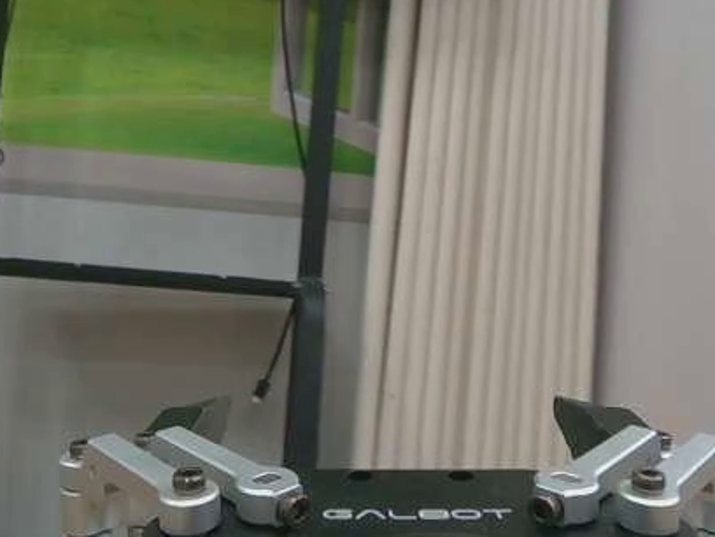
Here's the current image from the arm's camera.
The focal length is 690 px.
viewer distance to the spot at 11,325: 116.6 centimeters
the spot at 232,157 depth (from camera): 119.3 centimeters
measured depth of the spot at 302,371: 96.0 centimeters
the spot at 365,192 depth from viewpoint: 121.6 centimeters
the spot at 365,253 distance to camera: 121.8 centimeters
